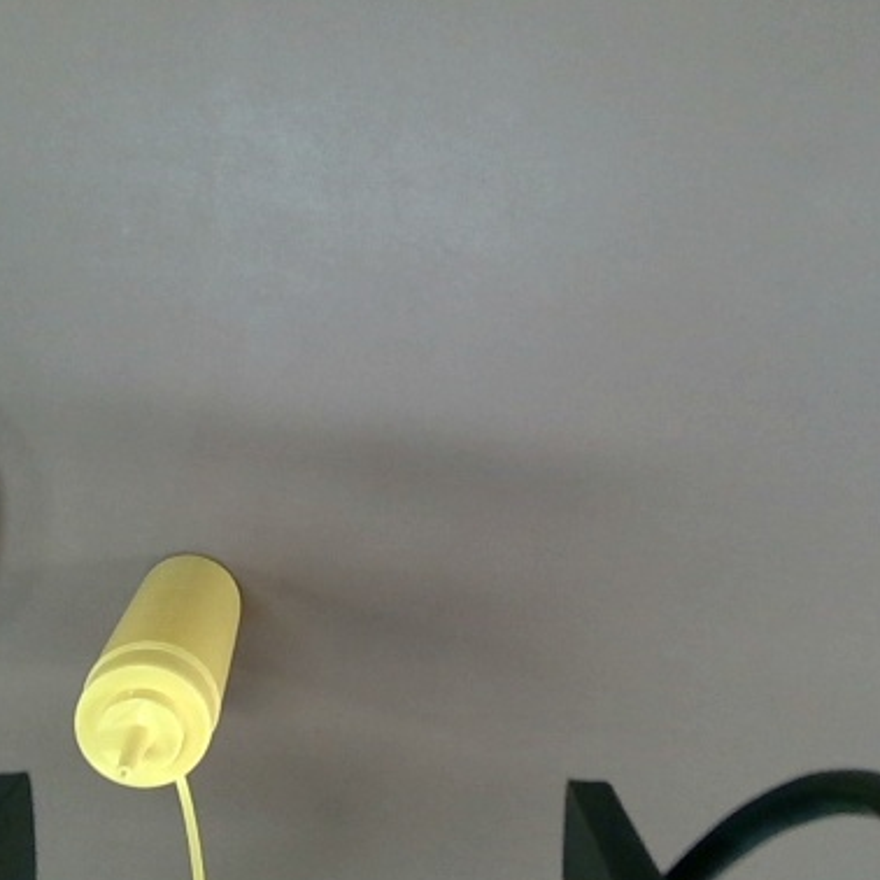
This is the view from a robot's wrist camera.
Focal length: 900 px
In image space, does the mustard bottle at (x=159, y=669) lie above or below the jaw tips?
above
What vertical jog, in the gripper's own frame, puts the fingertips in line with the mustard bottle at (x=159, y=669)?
down by 59 mm
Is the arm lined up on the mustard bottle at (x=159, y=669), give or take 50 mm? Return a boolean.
false
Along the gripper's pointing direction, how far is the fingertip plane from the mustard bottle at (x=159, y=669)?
243 mm
